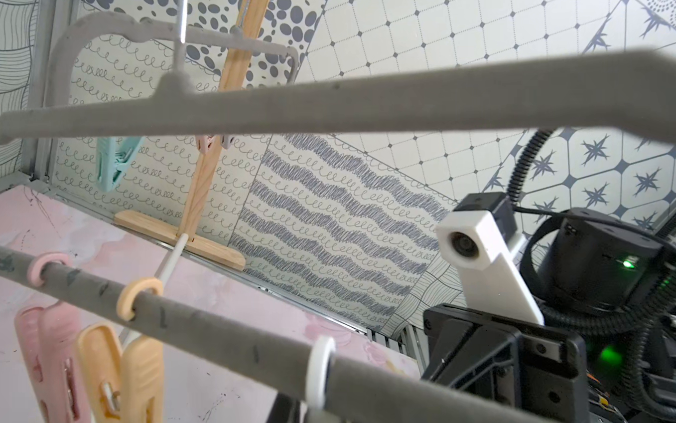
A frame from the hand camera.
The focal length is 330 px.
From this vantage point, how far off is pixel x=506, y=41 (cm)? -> 47.9
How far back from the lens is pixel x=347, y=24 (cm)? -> 46.9
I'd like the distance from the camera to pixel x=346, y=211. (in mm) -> 593
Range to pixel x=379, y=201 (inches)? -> 23.0
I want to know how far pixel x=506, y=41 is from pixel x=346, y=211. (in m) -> 0.336
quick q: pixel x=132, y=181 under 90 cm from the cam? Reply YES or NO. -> YES.
